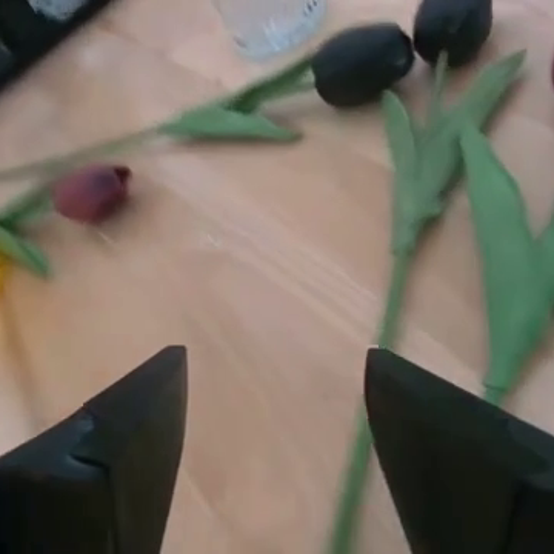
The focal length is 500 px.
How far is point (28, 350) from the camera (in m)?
0.255
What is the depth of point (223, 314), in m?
0.209
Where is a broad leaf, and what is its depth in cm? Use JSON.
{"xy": [519, 310], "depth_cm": 14.8}
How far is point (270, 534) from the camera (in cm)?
15.0
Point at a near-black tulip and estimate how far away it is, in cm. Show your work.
Position in the image: (362, 60)
Edges: (314, 76), (413, 53)
Size in the image = sqrt((413 - 314)^2 + (76 - 53)^2) = 102 px
Physical size ≈ 4.5 cm
Depth = focal length * physical size / size in the image = 500 * 4.5 / 102 = 22.1 cm
